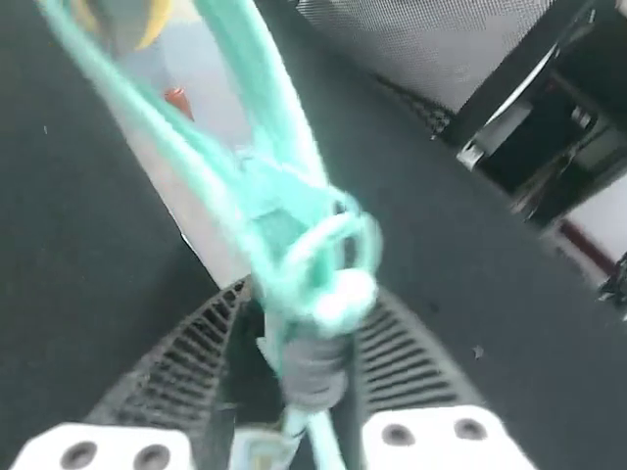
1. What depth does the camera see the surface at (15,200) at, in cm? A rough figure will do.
27 centimetres.
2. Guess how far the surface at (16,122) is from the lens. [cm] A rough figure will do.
30 centimetres.
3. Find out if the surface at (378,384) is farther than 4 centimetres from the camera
Yes.
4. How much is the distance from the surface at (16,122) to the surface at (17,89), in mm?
34 millimetres.
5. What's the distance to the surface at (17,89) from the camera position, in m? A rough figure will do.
0.31 metres.
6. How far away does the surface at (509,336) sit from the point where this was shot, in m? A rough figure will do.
0.36 metres.
